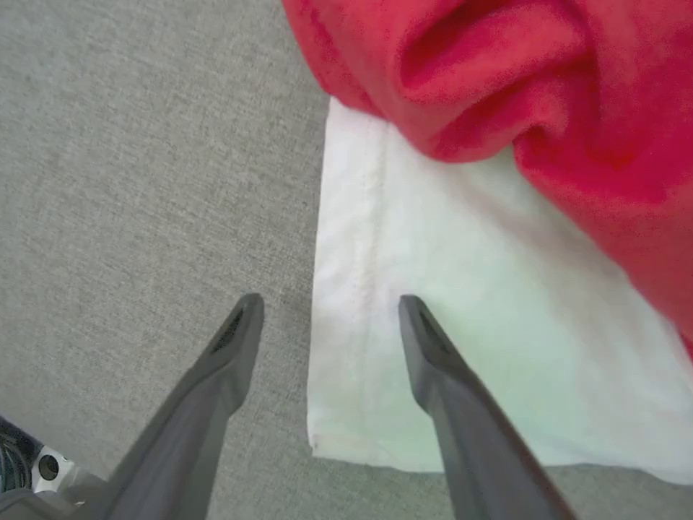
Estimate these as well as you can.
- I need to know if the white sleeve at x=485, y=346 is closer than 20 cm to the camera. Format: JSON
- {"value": true}
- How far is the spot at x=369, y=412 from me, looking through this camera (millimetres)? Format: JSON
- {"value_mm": 116}
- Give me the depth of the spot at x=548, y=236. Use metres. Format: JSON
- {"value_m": 0.105}
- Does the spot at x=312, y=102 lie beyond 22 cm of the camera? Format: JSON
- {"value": false}
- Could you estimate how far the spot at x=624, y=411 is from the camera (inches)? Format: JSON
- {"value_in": 4.1}
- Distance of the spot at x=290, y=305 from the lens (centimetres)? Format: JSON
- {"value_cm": 11.8}
